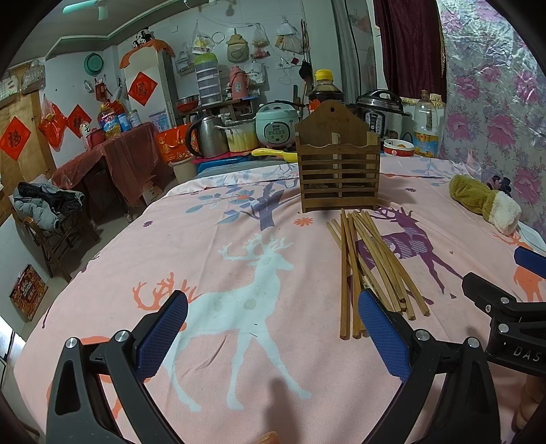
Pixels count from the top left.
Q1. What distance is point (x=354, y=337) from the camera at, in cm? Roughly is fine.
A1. 16 cm

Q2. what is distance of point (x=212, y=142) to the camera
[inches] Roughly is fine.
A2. 37 in

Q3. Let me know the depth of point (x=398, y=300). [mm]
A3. 178 mm

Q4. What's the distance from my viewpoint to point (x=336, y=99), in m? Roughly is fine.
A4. 0.33 m

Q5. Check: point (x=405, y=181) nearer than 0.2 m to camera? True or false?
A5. False

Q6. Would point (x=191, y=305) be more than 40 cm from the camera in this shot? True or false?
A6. False

